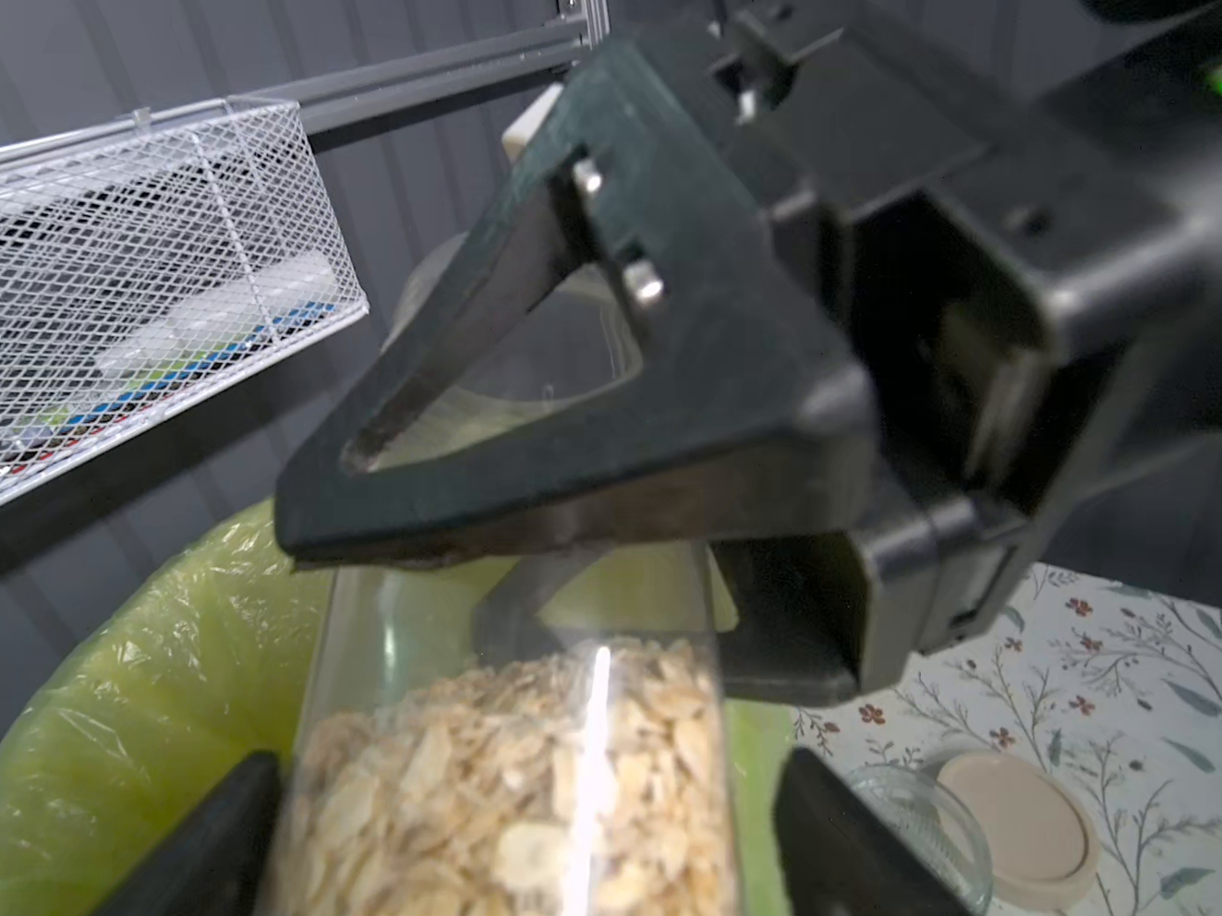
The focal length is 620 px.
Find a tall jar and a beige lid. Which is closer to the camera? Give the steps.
Tall jar: pixel (503, 836), depth: about 7.0 cm
Beige lid: pixel (1039, 832), depth: about 36.9 cm
Compare the depths: 7.0 < 36.9
Answer: tall jar
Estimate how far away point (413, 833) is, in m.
0.07
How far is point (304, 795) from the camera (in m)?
0.08
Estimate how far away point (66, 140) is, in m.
0.33
